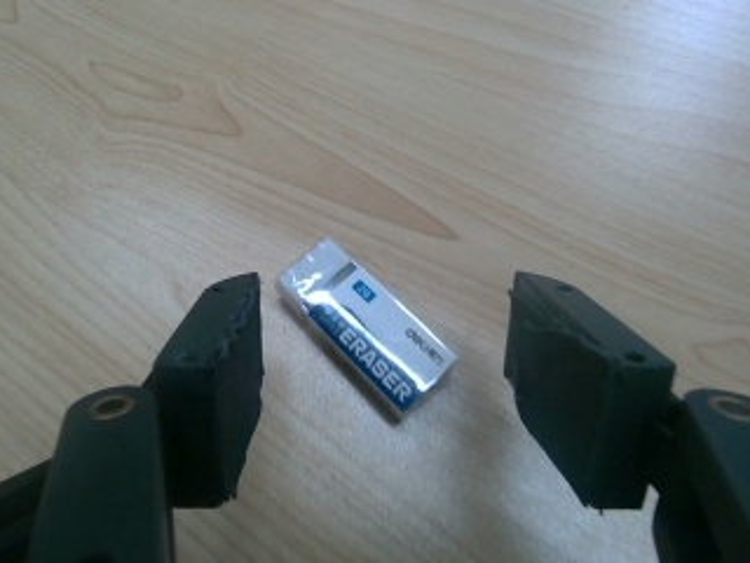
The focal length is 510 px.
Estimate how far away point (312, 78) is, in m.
0.17
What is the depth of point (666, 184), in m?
0.14
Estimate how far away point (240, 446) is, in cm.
8.2
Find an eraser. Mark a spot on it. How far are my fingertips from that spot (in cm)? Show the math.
Where the fingertips would meet: pixel (381, 310), depth: about 11.2 cm
Eraser: pixel (387, 346), depth: about 11.3 cm
Ahead = object depth - fingertip depth = 11.3 - 11.2 = 0.1 cm
Right of the fingertips: about 0.2 cm
Down from the fingertips: about 0.8 cm
Straight-line distance = sqrt(ahead^2 + right^2 + down^2) = sqrt(0.1^2 + 0.2^2 + 0.8^2) = 0.8 cm
